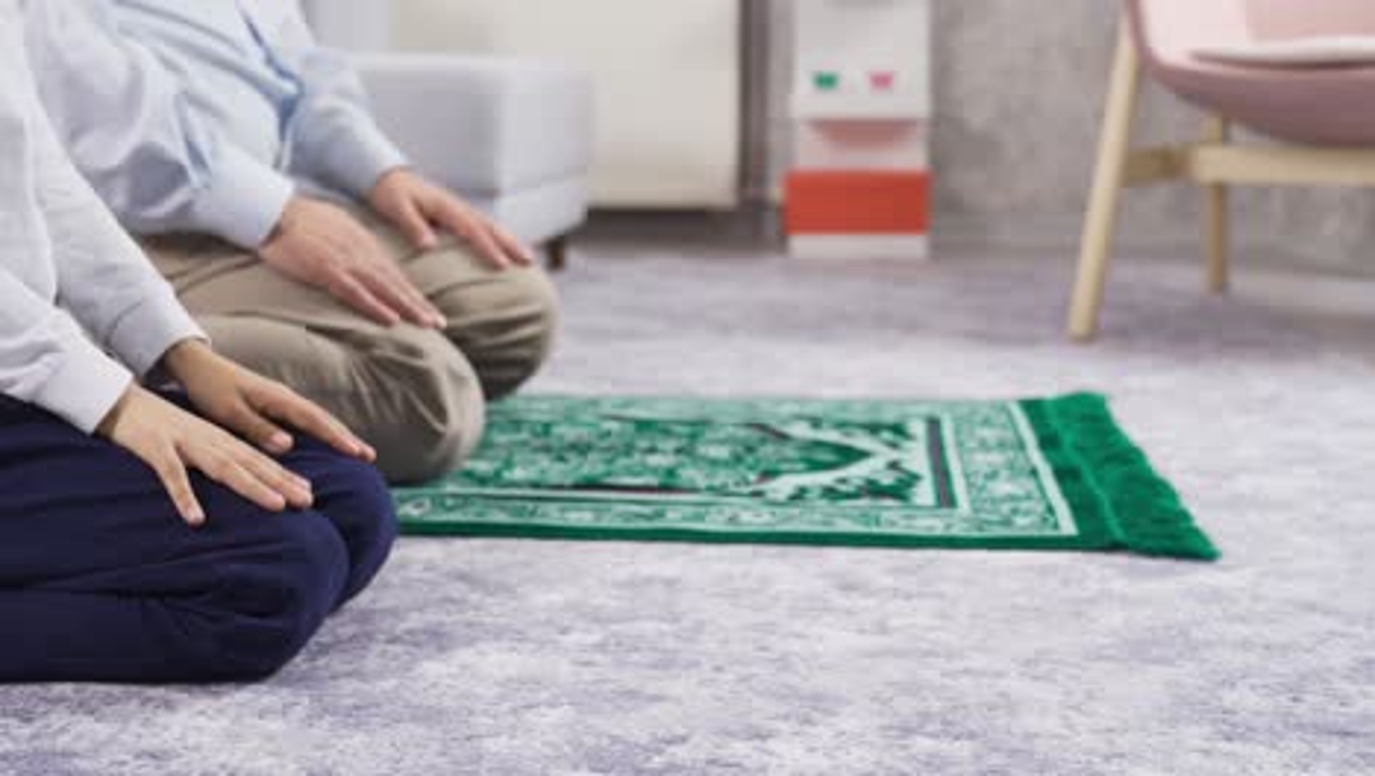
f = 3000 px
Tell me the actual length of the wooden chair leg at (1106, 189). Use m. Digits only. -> 0.44
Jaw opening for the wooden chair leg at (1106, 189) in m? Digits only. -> 0.04
